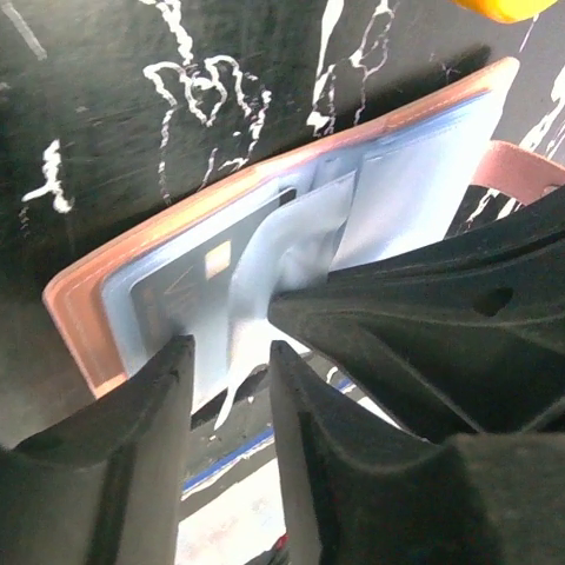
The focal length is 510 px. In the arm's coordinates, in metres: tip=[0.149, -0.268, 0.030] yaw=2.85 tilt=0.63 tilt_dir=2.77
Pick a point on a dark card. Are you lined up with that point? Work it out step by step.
Dark card: at (187, 288)
Going straight down, the gripper lands at: (207, 323)
Gap right in the picture: about -0.005 m
Gap up in the picture: about 0.021 m
Picture right, in the arm's axes = (cos(yaw), sin(yaw)) = (cos(2.85), sin(2.85)) = (-0.958, 0.287)
Picture up, in the arm's axes = (-sin(yaw), cos(yaw)) = (-0.287, -0.958)
Move = gap right * picture right + gap up * picture up = -0.005 * (-0.958, 0.287) + 0.021 * (-0.287, -0.958) = (-0.001, -0.022) m
Goal = tip + move = (0.149, -0.268) + (-0.001, -0.022) = (0.148, -0.290) m
Length of the move = sqrt((-0.001)^2 + (-0.022)^2) = 0.022 m
Lined up (within 0.02 m)? 0.022 >= 0.02, so no
